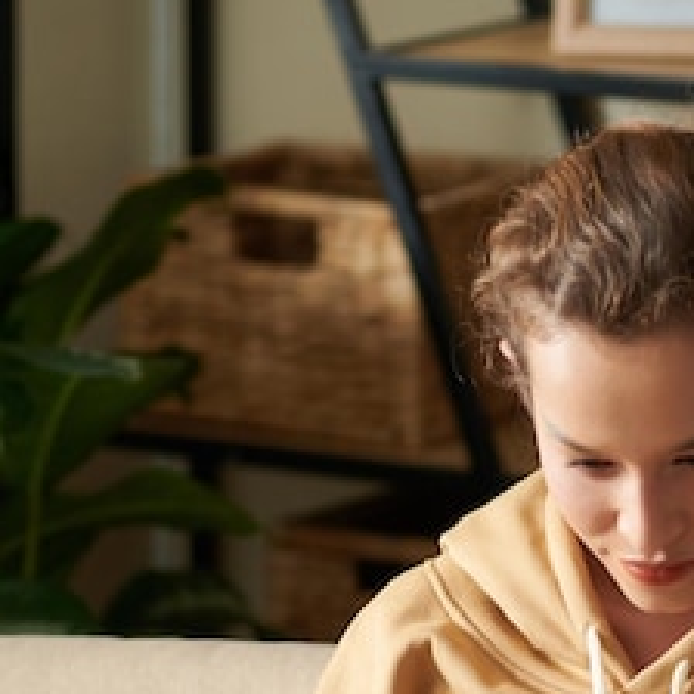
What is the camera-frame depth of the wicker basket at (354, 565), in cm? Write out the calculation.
Edge pixels: (272, 630), (421, 496)
Real size across the line of sight ≈ 22.4 cm
Apparent size = √((421 - 272)² + (630 - 496)²) = 200 px
Focal length ≈ 3300 px
Distance = focal length × real size / apparent size = 3300 × 22.4 / 200 = 369.6 cm
